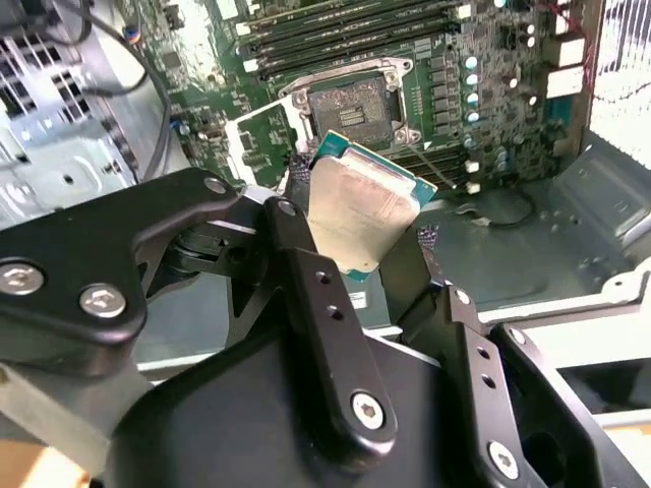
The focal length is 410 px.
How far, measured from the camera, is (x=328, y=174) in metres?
0.139

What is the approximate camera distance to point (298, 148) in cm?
32.1

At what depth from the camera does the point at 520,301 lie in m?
0.238

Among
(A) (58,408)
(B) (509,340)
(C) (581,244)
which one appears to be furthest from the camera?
(C) (581,244)

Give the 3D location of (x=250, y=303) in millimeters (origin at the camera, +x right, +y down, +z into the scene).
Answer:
(-18, 15, 99)

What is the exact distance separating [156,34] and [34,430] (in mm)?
299

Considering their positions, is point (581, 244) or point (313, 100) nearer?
point (581, 244)

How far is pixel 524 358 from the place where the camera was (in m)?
0.105

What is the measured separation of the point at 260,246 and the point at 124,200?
3.6 centimetres

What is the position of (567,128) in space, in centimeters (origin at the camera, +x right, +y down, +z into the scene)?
(18.7, -8.7, 30.7)

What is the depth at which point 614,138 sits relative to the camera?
25.5 cm

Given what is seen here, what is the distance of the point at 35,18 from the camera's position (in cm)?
23.0

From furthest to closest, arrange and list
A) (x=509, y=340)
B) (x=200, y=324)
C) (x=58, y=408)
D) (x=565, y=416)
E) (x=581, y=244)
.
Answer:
(x=200, y=324)
(x=581, y=244)
(x=509, y=340)
(x=565, y=416)
(x=58, y=408)

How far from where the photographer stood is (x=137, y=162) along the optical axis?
14.25 inches

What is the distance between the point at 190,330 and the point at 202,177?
214 millimetres

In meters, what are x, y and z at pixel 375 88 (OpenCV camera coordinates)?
(0.039, -0.115, 0.303)

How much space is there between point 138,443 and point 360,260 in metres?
0.118

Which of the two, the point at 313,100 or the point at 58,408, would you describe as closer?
the point at 58,408

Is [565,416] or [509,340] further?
[509,340]

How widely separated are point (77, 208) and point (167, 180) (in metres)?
0.024

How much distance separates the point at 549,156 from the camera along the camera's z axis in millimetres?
332

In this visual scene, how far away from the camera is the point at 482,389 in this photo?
0.263 feet

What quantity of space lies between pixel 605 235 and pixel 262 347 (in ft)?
0.809
